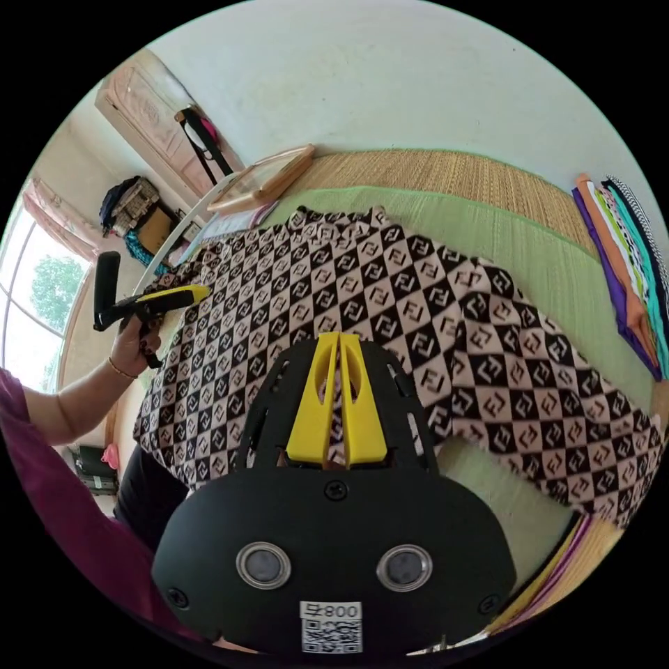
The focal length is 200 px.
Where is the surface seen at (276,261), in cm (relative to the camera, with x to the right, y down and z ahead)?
(-14.6, -18.6, 42.5)

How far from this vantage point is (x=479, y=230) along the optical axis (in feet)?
0.99

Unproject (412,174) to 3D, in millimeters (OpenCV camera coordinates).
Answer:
(205, -470, 416)

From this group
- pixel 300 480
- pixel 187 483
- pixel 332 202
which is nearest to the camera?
pixel 300 480

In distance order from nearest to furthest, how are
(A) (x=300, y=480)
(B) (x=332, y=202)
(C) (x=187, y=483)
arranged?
(A) (x=300, y=480)
(C) (x=187, y=483)
(B) (x=332, y=202)

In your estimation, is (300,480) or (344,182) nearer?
(300,480)

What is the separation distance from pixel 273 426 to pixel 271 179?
757 mm

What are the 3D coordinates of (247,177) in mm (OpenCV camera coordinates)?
(-437, -784, 687)

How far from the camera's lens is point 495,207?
0.30 metres

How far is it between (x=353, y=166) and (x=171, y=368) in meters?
0.83

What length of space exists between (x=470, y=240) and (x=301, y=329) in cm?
36.2

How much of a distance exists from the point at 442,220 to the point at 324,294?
295 millimetres

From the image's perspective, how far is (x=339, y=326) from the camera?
1.029ft

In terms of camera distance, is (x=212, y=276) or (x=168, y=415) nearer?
(x=168, y=415)

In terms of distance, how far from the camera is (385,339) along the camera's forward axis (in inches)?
11.03

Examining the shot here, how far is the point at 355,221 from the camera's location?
0.39 m

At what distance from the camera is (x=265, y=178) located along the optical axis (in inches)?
23.41

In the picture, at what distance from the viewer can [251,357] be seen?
0.35 metres

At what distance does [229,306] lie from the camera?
422 mm

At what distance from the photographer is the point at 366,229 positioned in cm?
35.9

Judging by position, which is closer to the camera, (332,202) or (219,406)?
(219,406)

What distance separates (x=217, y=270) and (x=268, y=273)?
22.8cm

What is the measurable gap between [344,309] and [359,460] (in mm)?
280
